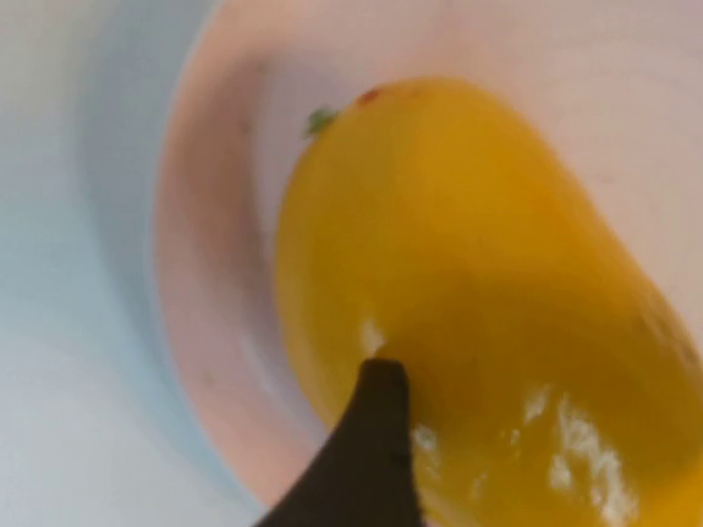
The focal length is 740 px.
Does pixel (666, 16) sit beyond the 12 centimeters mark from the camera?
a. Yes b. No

a.

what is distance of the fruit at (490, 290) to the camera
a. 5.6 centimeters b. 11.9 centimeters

b.

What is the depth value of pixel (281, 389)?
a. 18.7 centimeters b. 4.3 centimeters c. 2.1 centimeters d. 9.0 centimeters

a.

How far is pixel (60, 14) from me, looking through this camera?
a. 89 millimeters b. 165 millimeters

b.

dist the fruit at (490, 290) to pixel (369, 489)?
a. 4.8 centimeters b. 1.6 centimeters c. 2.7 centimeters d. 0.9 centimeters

a.

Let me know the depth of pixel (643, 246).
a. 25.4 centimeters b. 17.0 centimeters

b.

